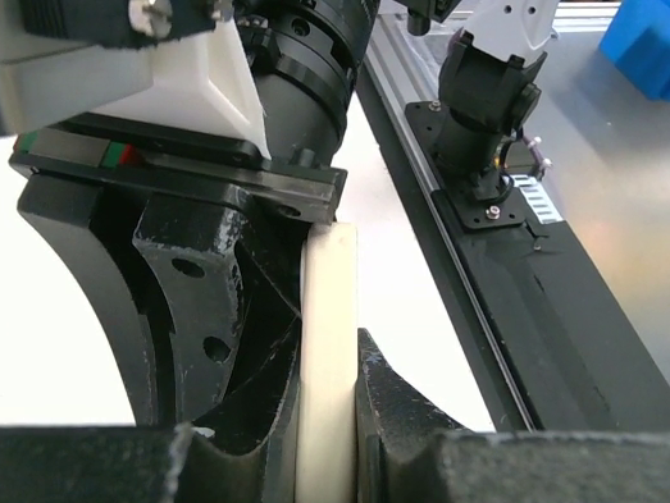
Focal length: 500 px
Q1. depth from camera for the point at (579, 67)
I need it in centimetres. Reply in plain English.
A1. The depth is 74.2 centimeters.

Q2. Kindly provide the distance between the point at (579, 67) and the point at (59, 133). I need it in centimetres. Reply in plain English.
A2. Just about 78.9 centimeters.

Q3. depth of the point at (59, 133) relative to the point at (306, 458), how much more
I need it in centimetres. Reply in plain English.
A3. Depth difference is 2.3 centimeters.

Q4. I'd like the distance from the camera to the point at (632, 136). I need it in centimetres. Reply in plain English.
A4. That's 65.4 centimeters.

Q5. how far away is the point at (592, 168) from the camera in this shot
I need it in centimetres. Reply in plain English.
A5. 60.2 centimeters or so.

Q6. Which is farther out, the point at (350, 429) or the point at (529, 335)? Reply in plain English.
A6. The farther one is the point at (529, 335).

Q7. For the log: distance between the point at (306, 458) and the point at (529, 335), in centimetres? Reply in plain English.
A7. I'd say 38.6 centimeters.

